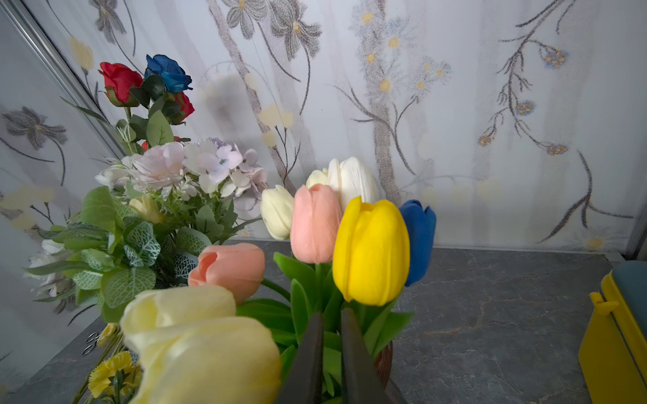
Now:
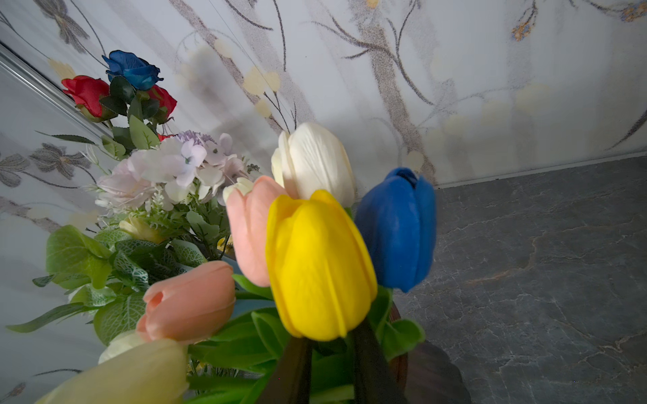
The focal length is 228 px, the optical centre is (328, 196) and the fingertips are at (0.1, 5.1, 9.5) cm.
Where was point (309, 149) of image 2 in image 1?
[355, 174]
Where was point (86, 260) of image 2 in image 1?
[113, 222]
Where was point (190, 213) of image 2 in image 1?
[205, 207]
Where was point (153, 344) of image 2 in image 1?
[215, 286]
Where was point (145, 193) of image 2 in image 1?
[170, 179]
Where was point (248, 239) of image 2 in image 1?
[310, 222]
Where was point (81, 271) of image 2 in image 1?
[109, 230]
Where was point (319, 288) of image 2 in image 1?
[381, 260]
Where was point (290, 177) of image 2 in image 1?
[337, 189]
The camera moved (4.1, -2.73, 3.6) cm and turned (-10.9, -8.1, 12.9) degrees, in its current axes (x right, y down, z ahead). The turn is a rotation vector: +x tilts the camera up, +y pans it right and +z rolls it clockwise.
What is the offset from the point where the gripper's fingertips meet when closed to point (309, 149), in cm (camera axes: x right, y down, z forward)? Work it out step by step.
In image 1: (355, 174)
Lens distortion: small
Corrected for the turn = (355, 174) rotated by (10.9, 8.1, -12.9) degrees = (379, 118)
Parallax in x = 379 - 309 = 70 px
Pixels from centre = 379 - 328 = 51 px
Depth = (focal length · move right - pixels from centre · move ahead) / parallax = (228 · 4.1 - 51 · 3.6) / 70 = (934.8 - 183.6) / 70 = 751.2 / 70 = 10.7 cm
Right of the camera ≈ -0.9 cm
Down from the camera ≈ -2.0 cm
From the fingertips = (right, down, depth) - fingertips = (-0.9, -2.0, 10.7) - (0.1, 5.1, 9.5) = (-1.0, -7.1, 1.2) cm
Would the fingertips close on that exact spot? no
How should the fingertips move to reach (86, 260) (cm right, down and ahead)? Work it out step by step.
In image 1: (113, 222)
Lens distortion: small
Corrected for the turn = (113, 222) rotated by (10.9, 8.1, -12.9) degrees = (175, 216)
Parallax in x = 175 - 86 = 89 px
Pixels from centre = 175 - 328 = -153 px
Depth = (focal length · move right - pixels from centre · move ahead) / parallax = (228 · 4.1 - (-153) · 3.6) / 89 = (934.8 - (-550.8)) / 89 = 1485.6 / 89 = 16.7 cm
Right of the camera ≈ -17.7 cm
Down from the camera ≈ 4.4 cm
From the fingertips = (right, down, depth) - fingertips = (-17.7, 4.4, 16.7) - (0.1, 5.1, 9.5) = (-17.8, -0.7, 7.2) cm
Would the fingertips close on that exact spot? no
